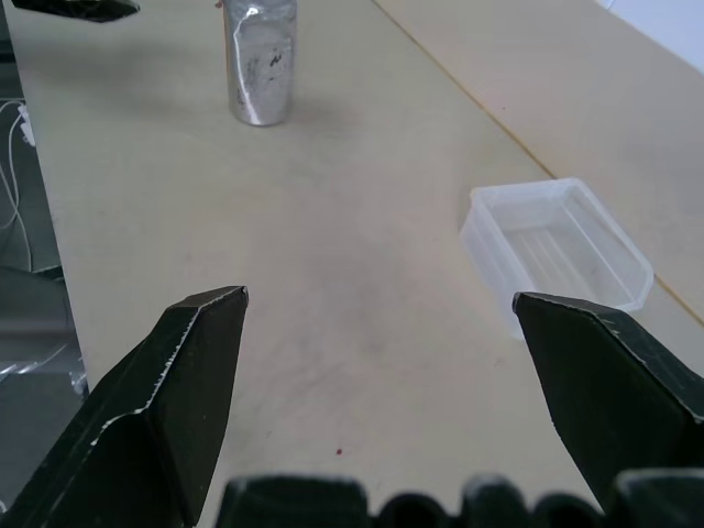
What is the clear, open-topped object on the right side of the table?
It is an empty, translucent plastic container.
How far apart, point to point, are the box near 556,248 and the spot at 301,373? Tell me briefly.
~0.222 meters
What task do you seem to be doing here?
You seem to be doing a tabletop manipulation task with your gripper open and empty, though the exact goal isn't clear from this view.
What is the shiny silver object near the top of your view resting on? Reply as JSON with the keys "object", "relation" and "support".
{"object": "shiny silver object", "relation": "on", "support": "table"}
